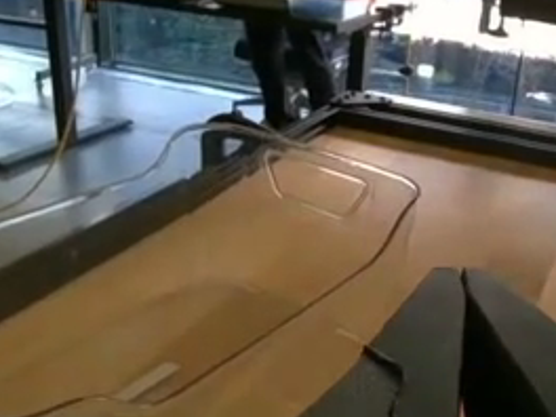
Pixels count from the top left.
[request] Not the pixel distance, the real one: how far is the spot at pixel (434, 209) from the spot at pixel (544, 392)?
A) 15.5 inches
B) 32.5 inches
C) 47.1 inches
D) 22.5 inches
[reply] D
[request] how far away is the spot at pixel (544, 392) from the camera in this shot
A) 2.5 inches
B) 8.4 inches
C) 4.6 inches
[reply] A
[request] Which is farther from the spot the photo was taken from, the spot at pixel (548, 281) or the spot at pixel (55, 49)?
A) the spot at pixel (548, 281)
B) the spot at pixel (55, 49)
[reply] B
[request] I want to know how far the spot at pixel (38, 327) is from the camera.
A) 4.1 inches
B) 17.3 inches
C) 2.0 inches
D) 8.4 inches
[reply] B
[request] What distance is the spot at pixel (329, 70) from the camera at?
A) 74.4 inches
B) 113.8 inches
[reply] B
[request] How much distance separates the camera from the spot at pixel (434, 209)?
A) 108.4 inches
B) 51.4 inches
C) 24.4 inches
[reply] C
[request] I'd like the distance from the camera to the spot at pixel (363, 9).
A) 32.6 inches
B) 87.6 inches
C) 53.5 inches
[reply] B
[request] Estimate how far the spot at pixel (363, 9) lies from the spot at pixel (548, 281) in the physical scene.
A) 73.6 inches
B) 130.9 inches
C) 414.3 inches
D) 232.9 inches
[reply] A
